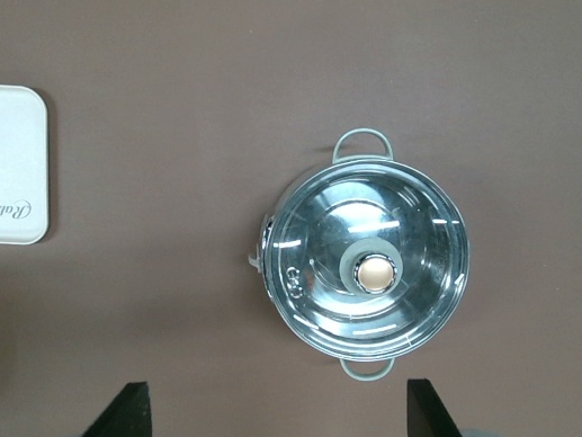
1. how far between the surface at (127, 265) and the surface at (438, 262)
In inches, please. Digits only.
17.2
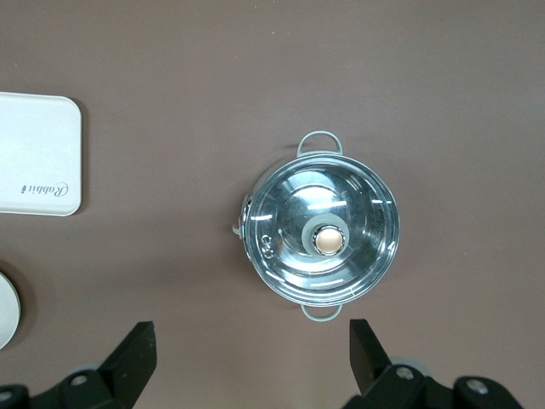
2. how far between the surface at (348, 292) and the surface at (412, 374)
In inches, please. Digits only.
17.8
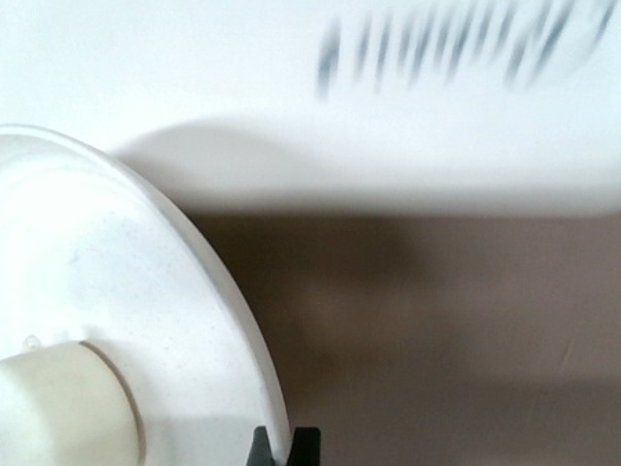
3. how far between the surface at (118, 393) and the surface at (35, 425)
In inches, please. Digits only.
1.1
